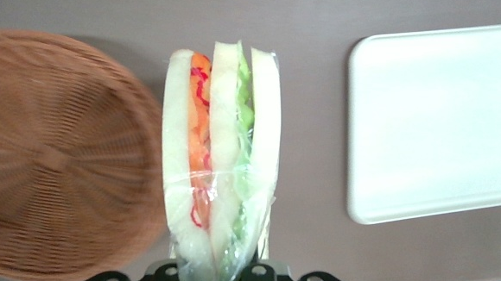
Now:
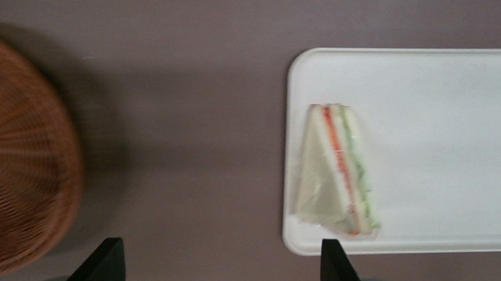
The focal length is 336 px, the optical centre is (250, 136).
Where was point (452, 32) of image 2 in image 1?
[483, 11]
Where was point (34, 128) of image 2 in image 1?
[120, 132]
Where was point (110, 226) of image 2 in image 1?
hidden
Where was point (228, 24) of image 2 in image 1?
[294, 20]
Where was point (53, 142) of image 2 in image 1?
[139, 144]
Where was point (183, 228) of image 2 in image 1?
hidden
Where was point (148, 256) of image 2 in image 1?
hidden
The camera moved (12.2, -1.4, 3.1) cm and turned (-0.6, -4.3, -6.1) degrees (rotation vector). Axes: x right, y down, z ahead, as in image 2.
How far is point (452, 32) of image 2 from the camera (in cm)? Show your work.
Same point in image 1: (483, 11)
Lens distortion: small
Corrected for the turn = (483, 11) rotated by (0.6, 4.3, 6.1) degrees = (537, 28)
Parallax in x = 537 - 452 = 85 px
Pixels from centre = 537 - 250 = 287 px
Depth = (focal length * move right - pixels from centre * move ahead) / parallax = (336 * 12.2 - 287 * 3.1) / 85 = (4099.2 - 889.7) / 85 = 3209.5 / 85 = 37.8 cm
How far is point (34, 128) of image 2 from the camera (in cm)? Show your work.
Same point in image 1: (120, 132)
Lens distortion: small
Corrected for the turn = (120, 132) rotated by (0.6, 4.3, 6.1) degrees = (149, 117)
Parallax in x = 149 - 34 = 115 px
Pixels from centre = 149 - 250 = -101 px
Depth = (focal length * move right - pixels from centre * move ahead) / parallax = (336 * 12.2 - (-101) * 3.1) / 115 = (4099.2 - (-313.1)) / 115 = 4412.3 / 115 = 38.4 cm
